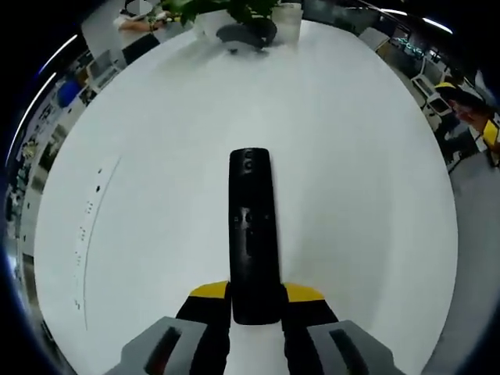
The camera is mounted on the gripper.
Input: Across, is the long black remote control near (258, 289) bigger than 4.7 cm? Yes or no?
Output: No
